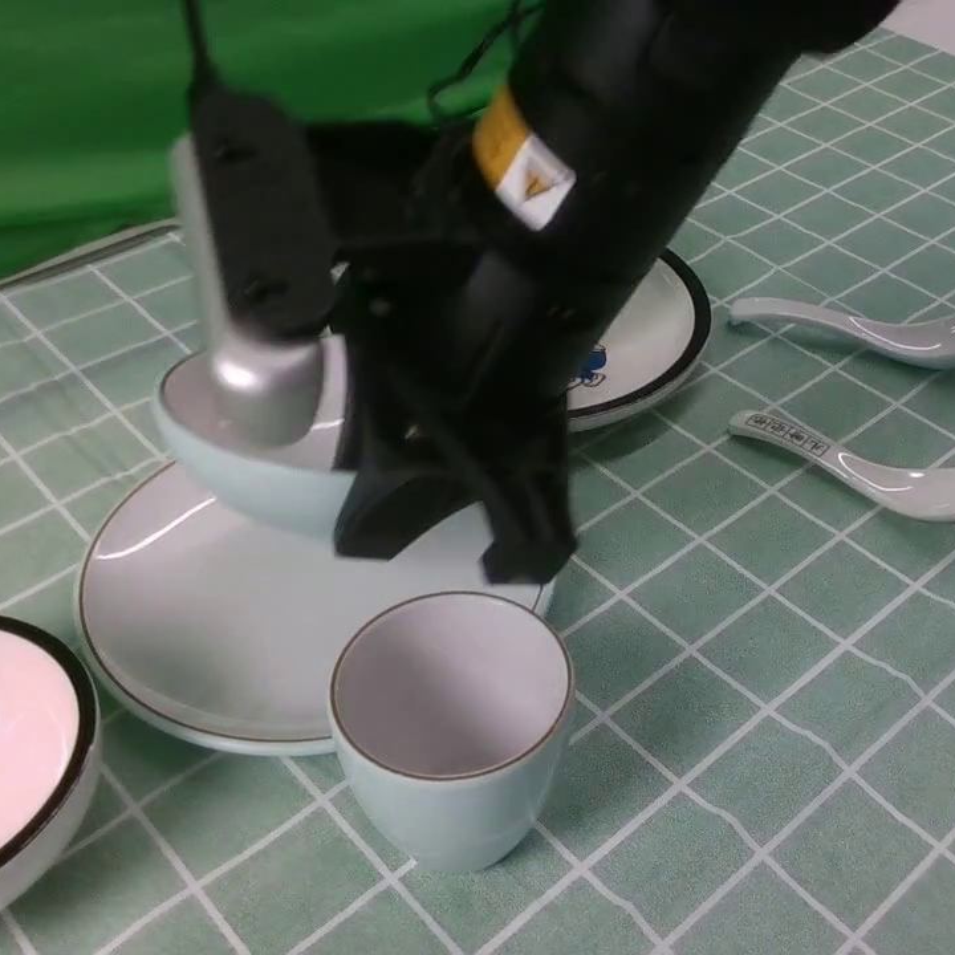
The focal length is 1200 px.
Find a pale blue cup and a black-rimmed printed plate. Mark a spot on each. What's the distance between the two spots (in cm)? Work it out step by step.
Pale blue cup: pixel (446, 690), depth ≈ 40.2 cm
Black-rimmed printed plate: pixel (643, 345), depth ≈ 60.2 cm
Difference across the image ≈ 15.6 cm
Depth difference = 60.2 − 40.2 = 20.0 cm
Total distance = √(difference across the image² + depth difference²) = √(15.6² + 20.0²) = 25.4 cm
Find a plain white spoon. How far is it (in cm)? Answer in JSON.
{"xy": [884, 333], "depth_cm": 62.0}
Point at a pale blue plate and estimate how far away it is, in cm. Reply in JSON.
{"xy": [179, 625], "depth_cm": 45.2}
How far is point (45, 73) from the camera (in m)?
0.60
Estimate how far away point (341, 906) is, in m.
0.38
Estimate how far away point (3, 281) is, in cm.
62.6
